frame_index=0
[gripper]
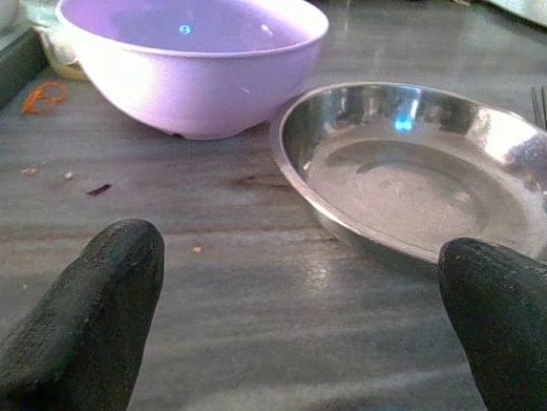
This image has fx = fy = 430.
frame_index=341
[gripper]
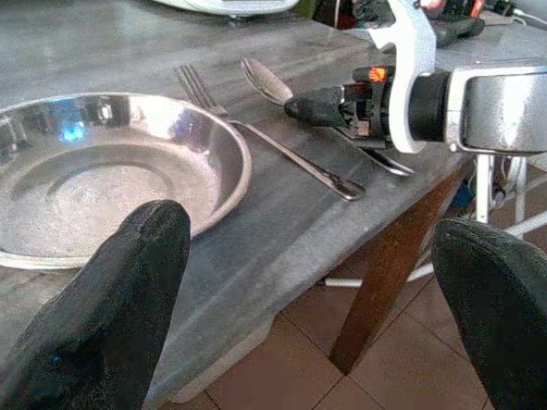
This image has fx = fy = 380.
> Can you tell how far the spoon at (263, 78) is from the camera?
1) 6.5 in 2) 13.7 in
2)
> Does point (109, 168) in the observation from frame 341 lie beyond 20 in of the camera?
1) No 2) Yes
1)
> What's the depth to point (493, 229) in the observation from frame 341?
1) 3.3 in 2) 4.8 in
1)
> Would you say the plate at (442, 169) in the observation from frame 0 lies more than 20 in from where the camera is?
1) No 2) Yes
1)
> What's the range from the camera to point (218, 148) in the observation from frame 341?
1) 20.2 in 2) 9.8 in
2)
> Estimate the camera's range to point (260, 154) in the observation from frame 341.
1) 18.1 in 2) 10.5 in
2)
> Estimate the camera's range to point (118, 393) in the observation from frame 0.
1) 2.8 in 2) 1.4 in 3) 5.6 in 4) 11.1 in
1)
